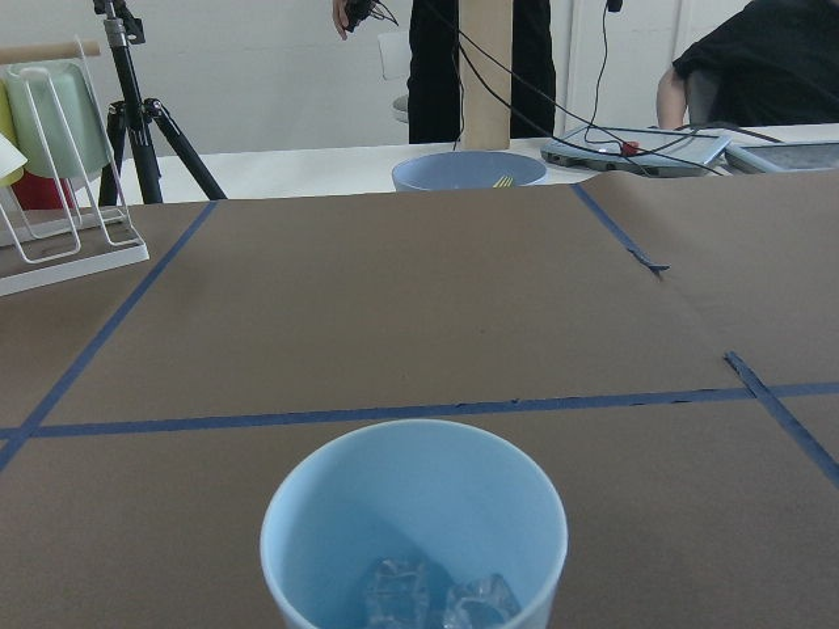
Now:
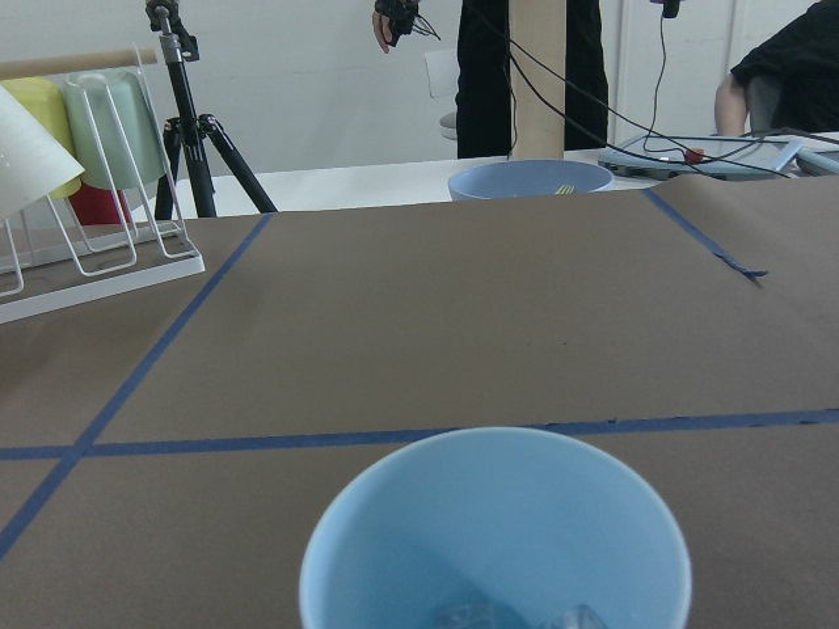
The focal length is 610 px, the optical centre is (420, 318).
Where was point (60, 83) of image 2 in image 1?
[2, 73]
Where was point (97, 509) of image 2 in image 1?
[45, 484]
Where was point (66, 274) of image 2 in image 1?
[8, 261]
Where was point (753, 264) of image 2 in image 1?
[659, 258]
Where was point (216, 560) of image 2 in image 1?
[155, 527]
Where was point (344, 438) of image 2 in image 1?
[275, 418]
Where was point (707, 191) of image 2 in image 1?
[628, 189]
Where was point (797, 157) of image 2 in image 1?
[725, 151]
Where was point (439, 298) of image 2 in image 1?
[373, 287]
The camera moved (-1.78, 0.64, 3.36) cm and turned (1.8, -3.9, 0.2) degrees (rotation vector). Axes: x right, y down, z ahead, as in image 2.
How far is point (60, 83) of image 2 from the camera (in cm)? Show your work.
Match in image 1: (2, 73)
Lens distortion: small
Without the rotation = (2, 73) rotated by (-1.8, 3.9, -0.2) degrees = (64, 106)
Shift in y = 106 - 83 = 23 px
Pixels from centre = 106 - 318 = -212 px
Depth = (focal length · move down - pixels from centre · move ahead) / shift = (610 · 0.64 - (-212) · 3.36) / 23 = (390.4 - (-712.32)) / 23 = 1102.72 / 23 = 47.9 cm
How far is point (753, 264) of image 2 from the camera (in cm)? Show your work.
Match in image 1: (659, 258)
Lens distortion: small
Without the rotation = (659, 258) rotated by (-1.8, 3.9, -0.2) degrees = (707, 275)
Shift in x = 707 - 753 = -46 px
Pixels from centre = 707 - 420 = 287 px
Depth = (focal length · move right - pixels from centre · move ahead) / shift = (610 · (-1.78) - 287 · 3.36) / (-46) = (-1085.8 - 964.32) / (-46) = -2050.12 / (-46) = 44.6 cm
